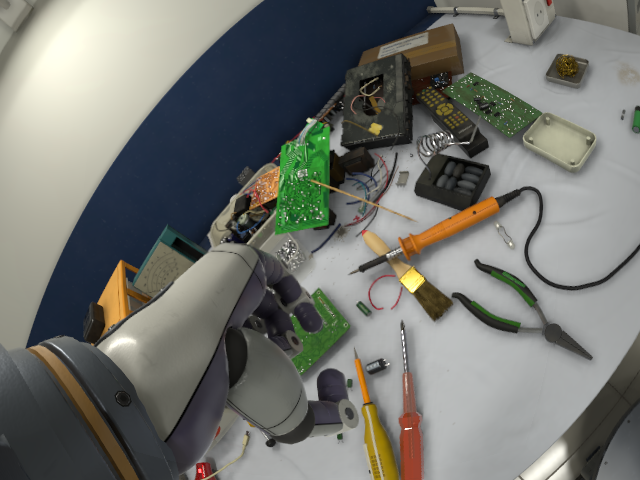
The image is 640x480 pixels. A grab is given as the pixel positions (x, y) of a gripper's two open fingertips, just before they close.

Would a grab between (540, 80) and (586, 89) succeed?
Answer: Yes

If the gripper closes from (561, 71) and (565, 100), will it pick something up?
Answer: No

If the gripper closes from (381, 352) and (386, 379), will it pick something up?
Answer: Yes

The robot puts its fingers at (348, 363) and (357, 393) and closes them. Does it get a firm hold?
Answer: No

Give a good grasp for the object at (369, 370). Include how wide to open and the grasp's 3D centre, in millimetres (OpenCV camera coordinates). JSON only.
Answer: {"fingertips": [[374, 353], [383, 380]], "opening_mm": 36, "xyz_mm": [69, 148, 327]}

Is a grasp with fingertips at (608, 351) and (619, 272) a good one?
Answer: No

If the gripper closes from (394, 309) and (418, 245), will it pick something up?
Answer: No

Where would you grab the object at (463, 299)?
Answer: [[473, 331], [494, 258]]

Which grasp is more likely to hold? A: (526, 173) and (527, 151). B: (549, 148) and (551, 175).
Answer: B

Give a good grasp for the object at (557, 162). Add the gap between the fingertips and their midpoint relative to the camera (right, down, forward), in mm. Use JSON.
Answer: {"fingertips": [[561, 156], [564, 180]], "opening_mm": 39, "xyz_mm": [309, -91, 291]}

